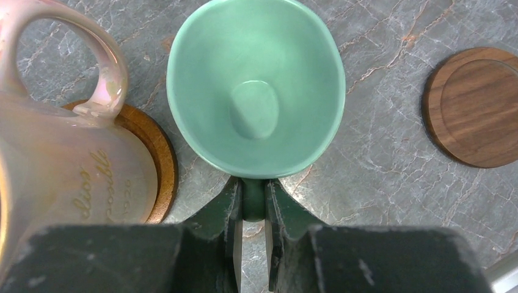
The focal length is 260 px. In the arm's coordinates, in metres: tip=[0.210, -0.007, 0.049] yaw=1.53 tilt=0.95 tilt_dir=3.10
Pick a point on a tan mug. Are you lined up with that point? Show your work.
Tan mug: at (78, 171)
Spot straight below the gripper: (255, 174)
Gap right in the image ≈ -0.065 m
Gap up in the image ≈ 0.004 m
Image right, in the arm's axes = (cos(yaw), sin(yaw)) = (cos(1.53), sin(1.53)) = (0.041, 0.999)
Image up, in the arm's axes = (-sin(yaw), cos(yaw)) = (-0.999, 0.041)
Move = gap right × image right + gap up × image up = -0.065 × (0.041, 0.999) + 0.004 × (-0.999, 0.041) = (-0.007, -0.065) m
New position = tip + move = (0.210, -0.007) + (-0.007, -0.065) = (0.203, -0.072) m
Distance to move = √((-0.007)² + (-0.065)²) = 0.065 m
Lined up (within 0.02 m)? 0.065 ≥ 0.02, so no
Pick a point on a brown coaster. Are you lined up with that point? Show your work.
Brown coaster: at (132, 119)
Spot straight below the gripper: (255, 174)
Gap right in the image ≈ -0.085 m
Gap up in the image ≈ 0.038 m
Image right, in the arm's axes = (cos(yaw), sin(yaw)) = (cos(1.53), sin(1.53)) = (0.041, 0.999)
Image up, in the arm's axes = (-sin(yaw), cos(yaw)) = (-0.999, 0.041)
Move = gap right × image right + gap up × image up = -0.085 × (0.041, 0.999) + 0.038 × (-0.999, 0.041) = (-0.041, -0.083) m
New position = tip + move = (0.210, -0.007) + (-0.041, -0.083) = (0.169, -0.090) m
Distance to move = √((-0.041)² + (-0.083)²) = 0.093 m
Lined up (within 0.02 m)? 0.093 ≥ 0.02, so no
